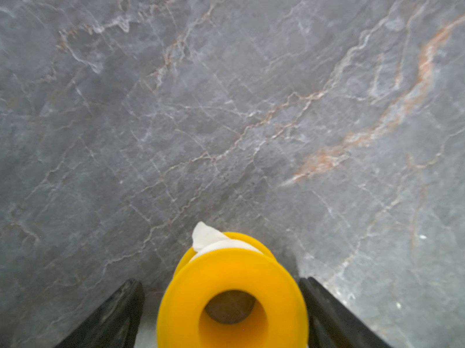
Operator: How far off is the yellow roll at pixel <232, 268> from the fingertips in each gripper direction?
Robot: 5mm to the right, 24mm up and 10mm back to get there.
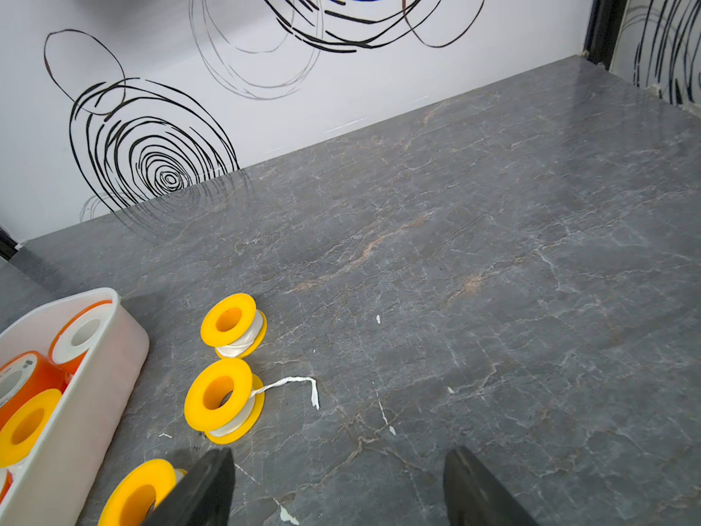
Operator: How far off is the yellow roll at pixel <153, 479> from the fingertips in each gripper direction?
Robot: 131mm to the left, 128mm down and 79mm forward to get there.
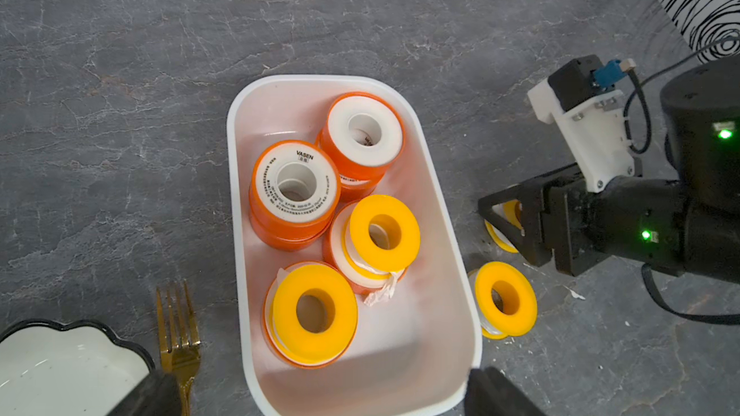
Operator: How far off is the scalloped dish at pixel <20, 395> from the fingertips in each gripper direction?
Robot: 186mm to the left, 135mm down and 88mm forward to get there.
